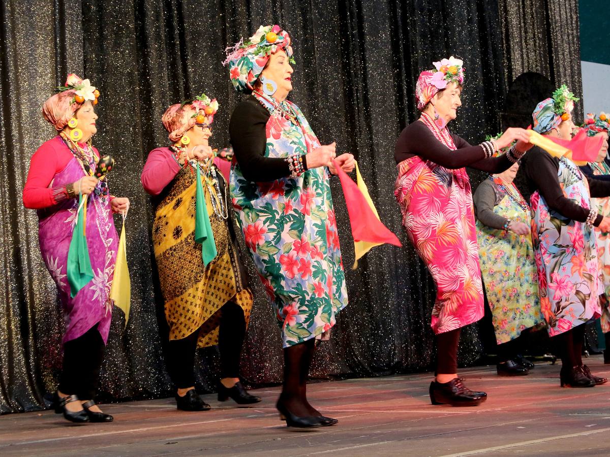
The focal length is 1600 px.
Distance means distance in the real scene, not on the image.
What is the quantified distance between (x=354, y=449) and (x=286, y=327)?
118 cm

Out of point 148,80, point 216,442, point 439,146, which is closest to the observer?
point 216,442

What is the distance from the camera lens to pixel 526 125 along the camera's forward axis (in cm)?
1345

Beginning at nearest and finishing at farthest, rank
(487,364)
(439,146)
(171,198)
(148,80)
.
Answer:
(439,146) < (171,198) < (148,80) < (487,364)

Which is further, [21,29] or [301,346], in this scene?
[21,29]

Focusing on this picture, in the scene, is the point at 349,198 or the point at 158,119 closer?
the point at 349,198

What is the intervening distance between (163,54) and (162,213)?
6.82 ft

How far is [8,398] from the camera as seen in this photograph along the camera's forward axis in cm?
834

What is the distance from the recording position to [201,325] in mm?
7926

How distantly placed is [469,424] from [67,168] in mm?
2693

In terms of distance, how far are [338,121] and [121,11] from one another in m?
2.61

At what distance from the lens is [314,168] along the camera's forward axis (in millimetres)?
5535

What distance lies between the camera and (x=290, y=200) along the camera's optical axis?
217 inches

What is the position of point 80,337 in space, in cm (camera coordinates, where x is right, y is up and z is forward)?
(-98, -48, 699)

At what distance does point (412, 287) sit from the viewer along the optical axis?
1232 centimetres

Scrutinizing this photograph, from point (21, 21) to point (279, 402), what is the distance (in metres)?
4.02

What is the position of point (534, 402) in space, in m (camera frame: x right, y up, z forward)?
(0.91, -0.69, 6.37)

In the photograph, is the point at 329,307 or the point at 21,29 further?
the point at 21,29

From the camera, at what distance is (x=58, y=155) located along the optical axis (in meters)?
7.11

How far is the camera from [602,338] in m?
15.1

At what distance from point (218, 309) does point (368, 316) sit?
3.82m

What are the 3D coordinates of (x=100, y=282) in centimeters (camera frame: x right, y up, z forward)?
(-91, -24, 709)

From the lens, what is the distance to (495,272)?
10.7 meters
